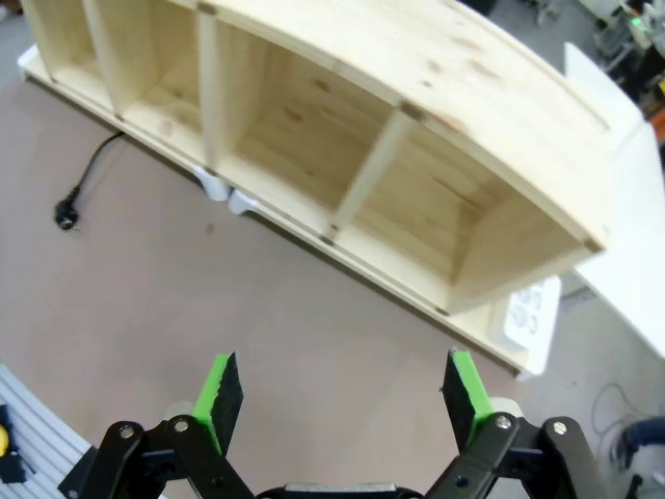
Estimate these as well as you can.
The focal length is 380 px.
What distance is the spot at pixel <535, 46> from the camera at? 114.1 inches
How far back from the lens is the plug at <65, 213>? 17.9 inches
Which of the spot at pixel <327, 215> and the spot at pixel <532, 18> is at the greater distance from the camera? the spot at pixel <532, 18>
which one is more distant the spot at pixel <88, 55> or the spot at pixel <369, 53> the spot at pixel <88, 55>
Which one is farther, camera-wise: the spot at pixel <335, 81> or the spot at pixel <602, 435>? the spot at pixel <602, 435>
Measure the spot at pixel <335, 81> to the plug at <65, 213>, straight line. 17.3 inches
